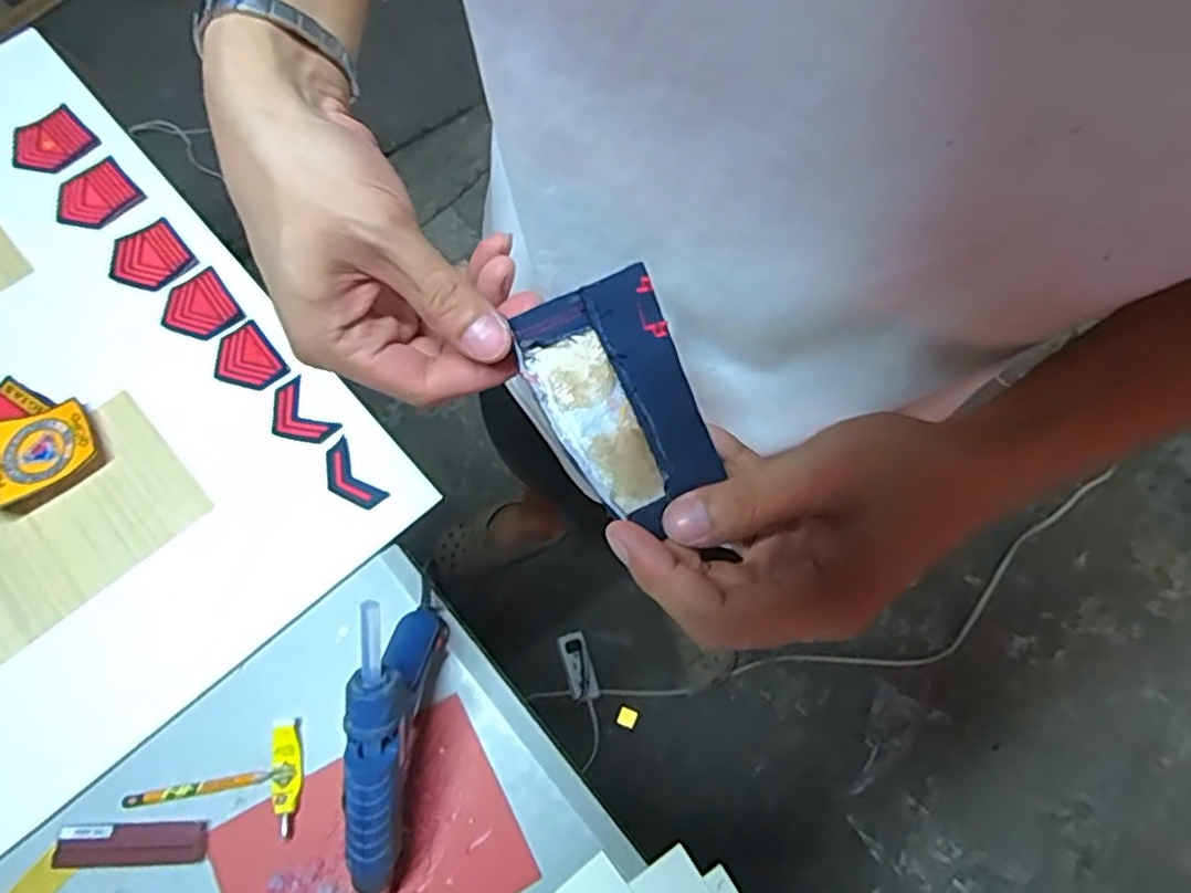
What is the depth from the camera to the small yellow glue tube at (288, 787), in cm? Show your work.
Opposite edges: (286, 721), (286, 840)
True span across the line of sight: about 8.4 cm
Span in the image = 840 - 721 = 119 px
Focal length: about 750 px
Distance from the camera = focal length * true span / span in the image = 750 * 8.4 / 119 = 52.9 cm
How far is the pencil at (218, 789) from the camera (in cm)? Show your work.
Opposite edges: (121, 802), (293, 775)
True span across the line of sight: about 12.3 cm
Span in the image = sqrt((293 - 121)^2 + (802 - 775)^2) = 174 px
Distance from the camera = focal length * true span / span in the image = 750 * 12.3 / 174 = 53.0 cm
